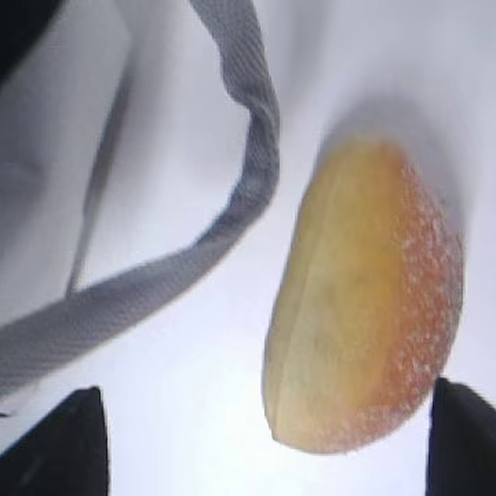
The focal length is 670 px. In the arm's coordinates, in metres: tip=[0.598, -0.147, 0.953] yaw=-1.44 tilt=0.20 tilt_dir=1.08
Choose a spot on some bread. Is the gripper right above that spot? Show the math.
Bread: at (365, 296)
Where the gripper would land: (312, 275)
Gap right in the image ≈ 0.017 m
Gap up in the image ≈ -0.005 m
Image right, in the arm's axes = (cos(yaw), sin(yaw)) = (cos(-1.44), sin(-1.44)) = (0.130, -0.991)
Image up, in the arm's axes = (-sin(yaw), cos(yaw)) = (0.991, 0.130)
Move = gap right × image right + gap up × image up = 0.017 × (0.130, -0.991) + (-0.005) × (0.991, 0.130) = (-0.003, -0.017) m
Goal = tip + move = (0.598, -0.147) + (-0.003, -0.017) = (0.595, -0.164) m
Length of the move = √((-0.003)² + (-0.017)²) = 0.017 m
Lined up (within 0.02 m)? 0.017 < 0.02, so yes
